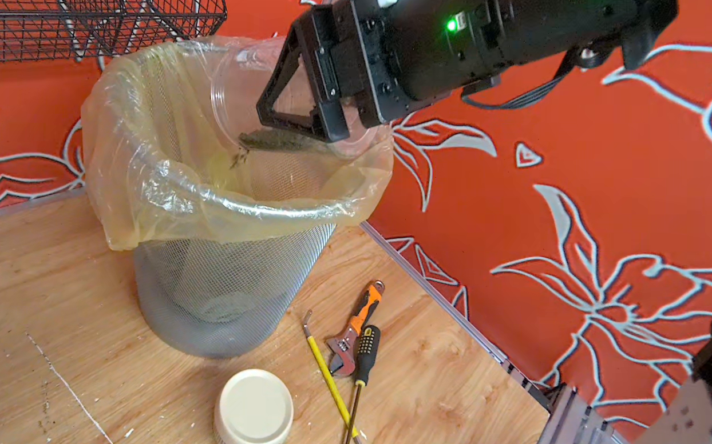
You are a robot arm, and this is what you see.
[request] Is the tilted jar at (239, 82) nearer to the point the photo was taken from than pixel (673, 164)? Return a boolean.
[reply] True
[request] Which has the lower depth value, pixel (207, 199) or pixel (679, 278)?
[reply] Pixel (207, 199)
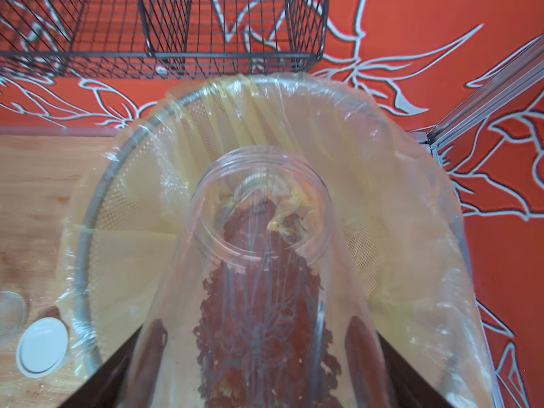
[request] Is the cream lid at (41, 344) nearer to the point the photo was taken from than pixel (268, 113)? Return a boolean.
[reply] False
[request] Which has the lower depth value, pixel (78, 198) or pixel (287, 140)?
[reply] Pixel (78, 198)
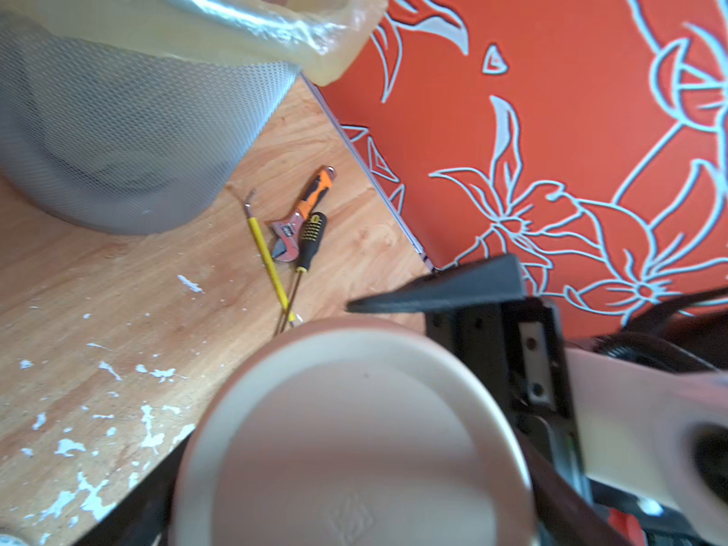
[request] Is pixel (132, 494) nearer to the point the photo was taken from than pixel (670, 211)? Return a boolean.
[reply] True
[request] Which has the lower depth value, pixel (598, 111) or pixel (103, 366)?
[reply] Pixel (103, 366)
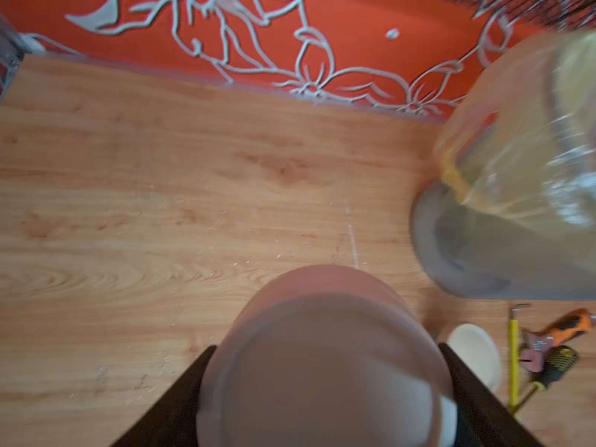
[request] Is pixel (302, 368) nearer to the point the photo was taken from than pixel (316, 41)? Return a boolean.
[reply] True
[request] Which has the lower depth value, the lid at (324, 328) or pixel (322, 117)?
[reply] The lid at (324, 328)
